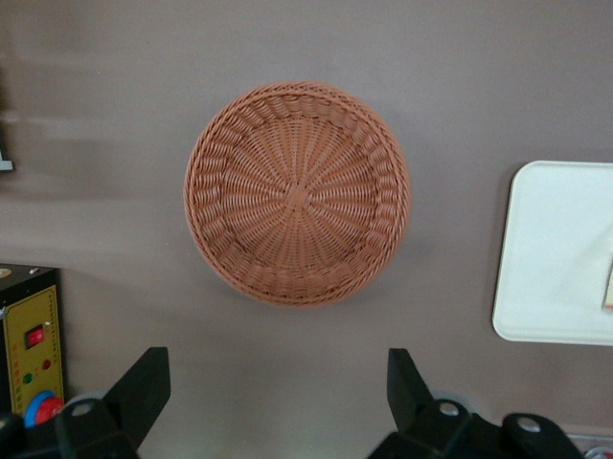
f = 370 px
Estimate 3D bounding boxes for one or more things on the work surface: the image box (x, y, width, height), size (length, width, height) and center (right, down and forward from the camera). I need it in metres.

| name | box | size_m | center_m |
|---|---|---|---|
| round wicker basket | [184, 81, 227, 225] | [0.283, 0.279, 0.060] | [-0.013, -0.043, 0.506] |

